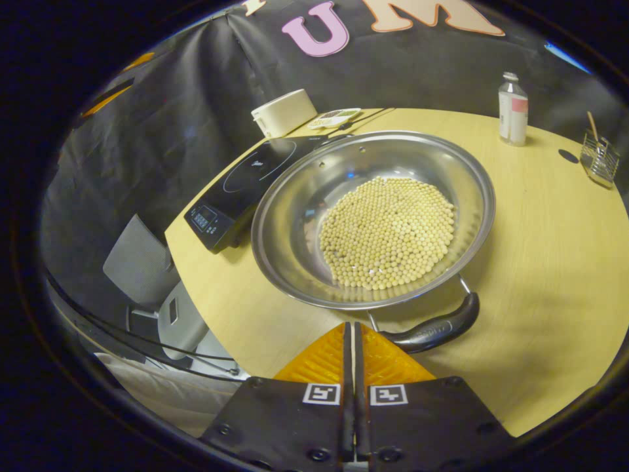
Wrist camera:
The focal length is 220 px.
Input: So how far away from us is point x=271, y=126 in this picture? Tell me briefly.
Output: Relative to the camera, point x=271, y=126 sits at a depth of 62.6 cm.
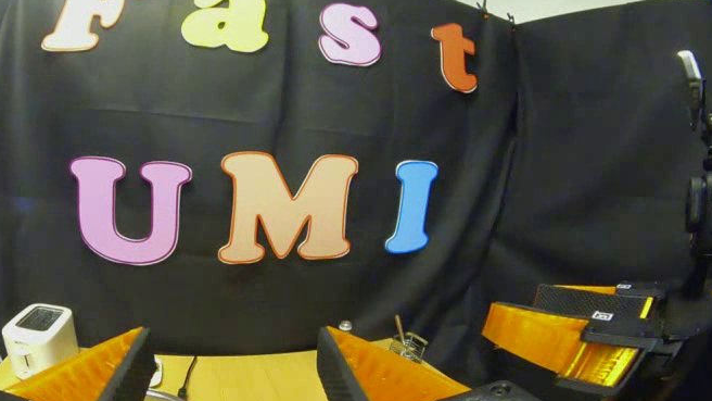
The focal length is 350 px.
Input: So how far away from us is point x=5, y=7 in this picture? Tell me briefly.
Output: Relative to the camera, point x=5, y=7 sits at a depth of 44.8 cm.
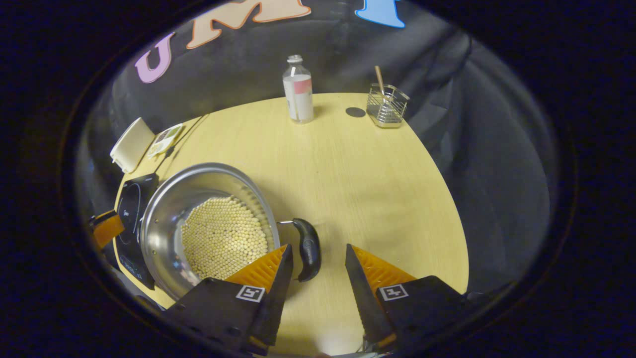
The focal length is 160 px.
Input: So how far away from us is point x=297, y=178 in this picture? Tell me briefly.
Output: Relative to the camera, point x=297, y=178 sits at a depth of 29.3 cm.
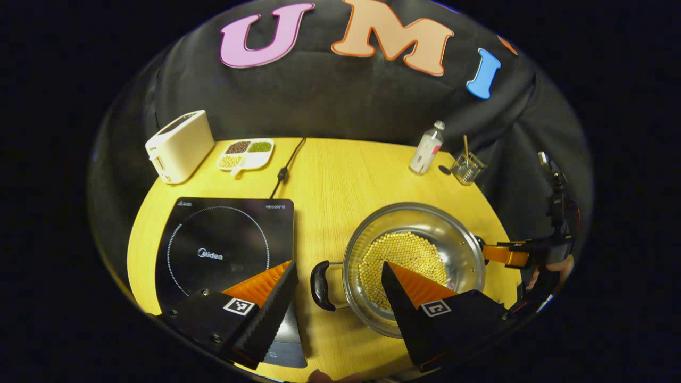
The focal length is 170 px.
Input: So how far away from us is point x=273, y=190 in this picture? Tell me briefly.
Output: Relative to the camera, point x=273, y=190 sits at a depth of 35.7 cm.
